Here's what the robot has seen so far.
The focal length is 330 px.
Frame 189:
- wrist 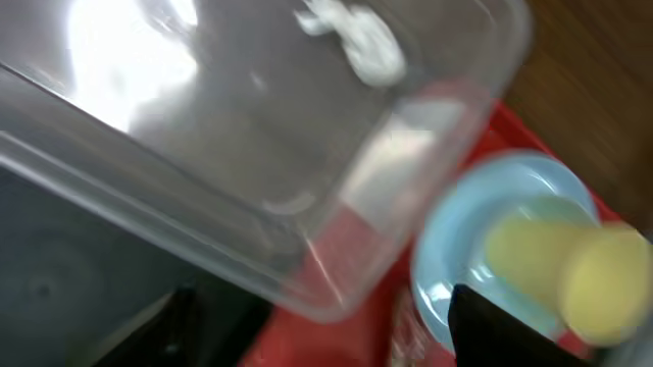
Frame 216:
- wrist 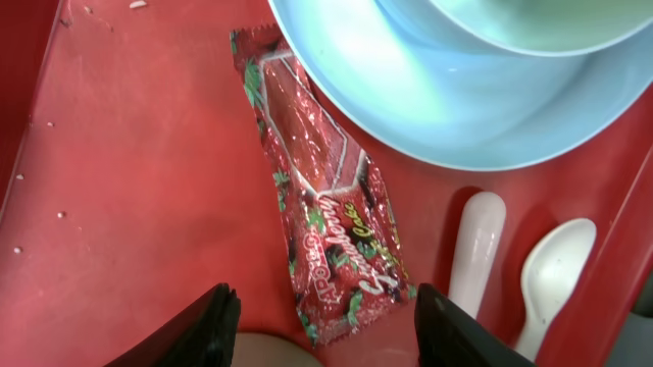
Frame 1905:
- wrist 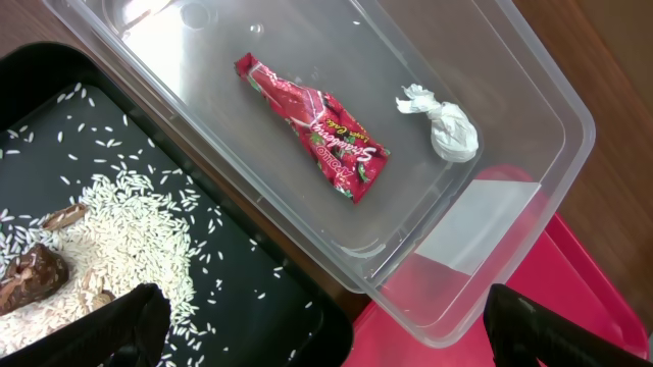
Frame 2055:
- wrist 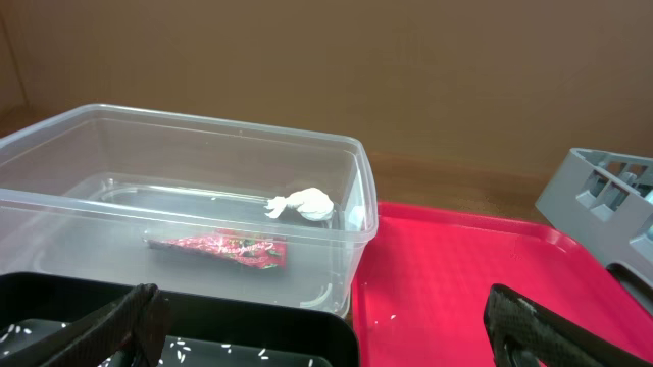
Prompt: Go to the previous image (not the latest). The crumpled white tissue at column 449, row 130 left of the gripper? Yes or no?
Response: No.

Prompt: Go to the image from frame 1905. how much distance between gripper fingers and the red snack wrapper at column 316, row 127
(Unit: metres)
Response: 0.176

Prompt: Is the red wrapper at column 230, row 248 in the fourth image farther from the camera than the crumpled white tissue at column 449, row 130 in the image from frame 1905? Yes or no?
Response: Yes.

